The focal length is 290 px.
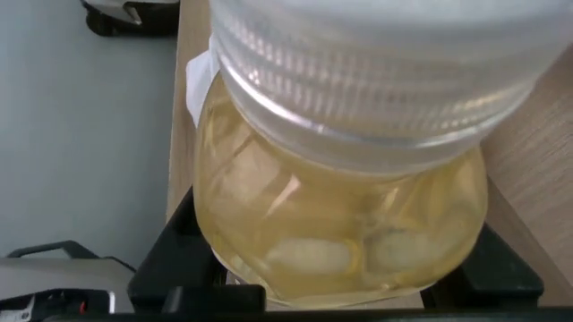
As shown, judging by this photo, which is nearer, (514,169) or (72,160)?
(514,169)

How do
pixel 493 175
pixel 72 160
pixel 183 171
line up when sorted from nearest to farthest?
1. pixel 183 171
2. pixel 493 175
3. pixel 72 160

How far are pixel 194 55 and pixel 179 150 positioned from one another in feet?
0.758

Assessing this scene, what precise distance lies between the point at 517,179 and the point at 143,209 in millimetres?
1070

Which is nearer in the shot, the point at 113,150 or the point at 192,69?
the point at 192,69

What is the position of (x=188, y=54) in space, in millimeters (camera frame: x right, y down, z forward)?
(-174, -188, 520)

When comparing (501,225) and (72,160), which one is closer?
(501,225)

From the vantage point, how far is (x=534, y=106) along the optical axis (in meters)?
0.399

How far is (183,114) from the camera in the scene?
1.373ft

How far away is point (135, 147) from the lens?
1193 millimetres

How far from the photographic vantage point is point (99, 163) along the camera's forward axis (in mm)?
1104

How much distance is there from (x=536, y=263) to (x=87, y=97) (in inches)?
61.25

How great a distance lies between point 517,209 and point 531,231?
3.3 centimetres

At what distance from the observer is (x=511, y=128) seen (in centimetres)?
43.0

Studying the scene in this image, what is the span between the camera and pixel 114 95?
1.323 m

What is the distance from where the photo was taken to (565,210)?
366 millimetres

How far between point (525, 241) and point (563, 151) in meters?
0.132

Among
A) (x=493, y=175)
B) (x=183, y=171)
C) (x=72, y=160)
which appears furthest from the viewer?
(x=72, y=160)

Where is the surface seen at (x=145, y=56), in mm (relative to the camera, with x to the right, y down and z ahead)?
(-732, -536, 1515)

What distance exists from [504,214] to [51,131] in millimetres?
1431

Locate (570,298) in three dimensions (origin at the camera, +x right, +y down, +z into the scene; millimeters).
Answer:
(353, 173, 357)

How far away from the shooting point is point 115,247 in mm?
944

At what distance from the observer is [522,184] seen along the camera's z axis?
1.357ft
